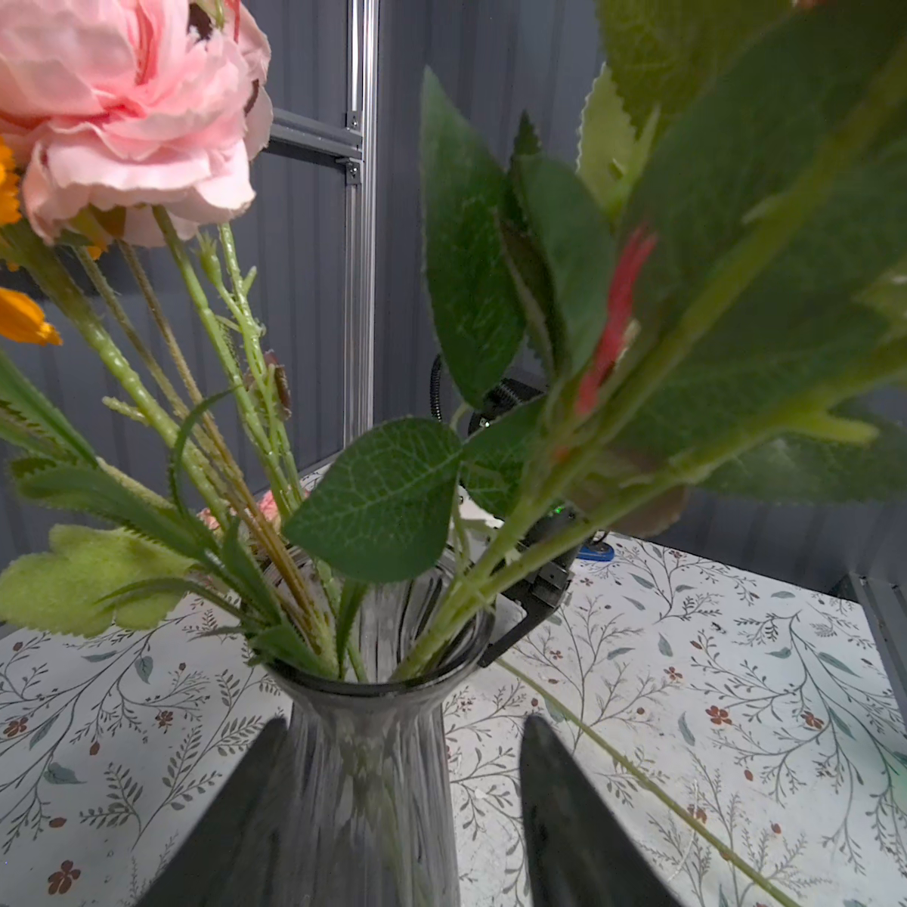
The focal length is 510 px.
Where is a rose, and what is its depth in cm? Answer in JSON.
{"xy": [122, 92], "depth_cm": 11.5}
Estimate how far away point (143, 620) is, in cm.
15.9
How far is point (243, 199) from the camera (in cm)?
14.6
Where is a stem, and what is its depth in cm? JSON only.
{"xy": [646, 782], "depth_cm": 36.2}
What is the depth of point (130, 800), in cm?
33.9
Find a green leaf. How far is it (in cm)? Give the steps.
Position in the image: (374, 515)
Endpoints: (338, 572), (450, 429)
Size in the image = √((450 - 338)² + (572 - 429)²) = 182 px
Actual size ≈ 3.6 cm
Depth = focal length · actual size / size in the image = 510 · 3.6 / 182 = 10.1 cm
